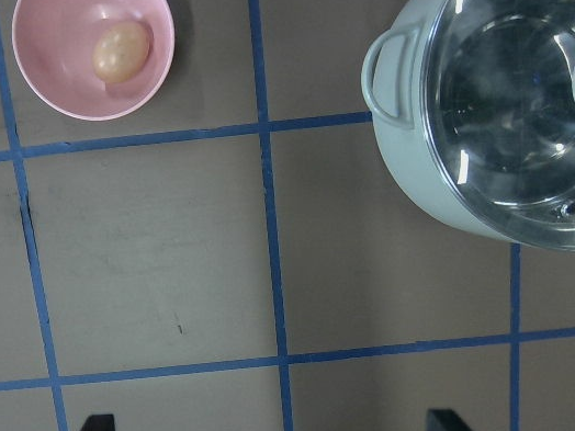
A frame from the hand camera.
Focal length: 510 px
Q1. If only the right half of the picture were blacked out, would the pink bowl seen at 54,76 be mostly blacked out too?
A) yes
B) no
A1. B

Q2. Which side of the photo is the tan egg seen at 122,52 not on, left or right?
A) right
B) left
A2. A

